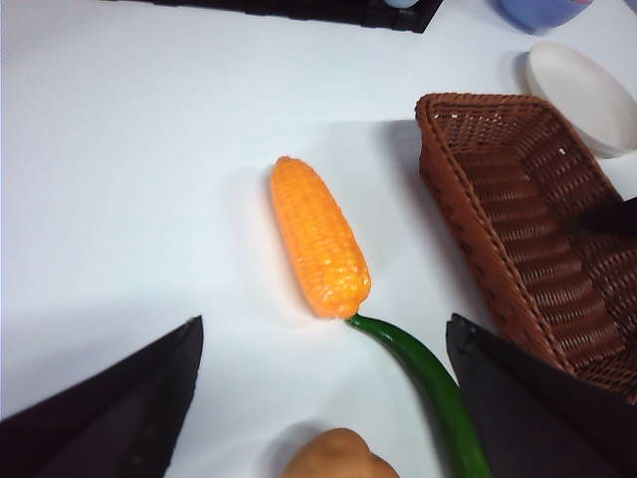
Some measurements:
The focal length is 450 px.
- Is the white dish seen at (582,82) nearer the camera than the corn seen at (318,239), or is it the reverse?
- the corn
